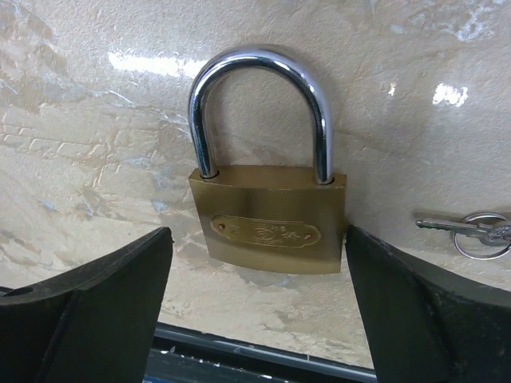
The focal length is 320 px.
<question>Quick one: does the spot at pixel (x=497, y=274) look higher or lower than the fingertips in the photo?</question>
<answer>Lower</answer>
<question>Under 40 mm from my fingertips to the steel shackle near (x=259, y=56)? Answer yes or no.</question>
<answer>No</answer>
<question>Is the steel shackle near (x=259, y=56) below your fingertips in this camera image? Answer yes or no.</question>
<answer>No</answer>
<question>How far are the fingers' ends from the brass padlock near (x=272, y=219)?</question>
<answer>0.019 m</answer>
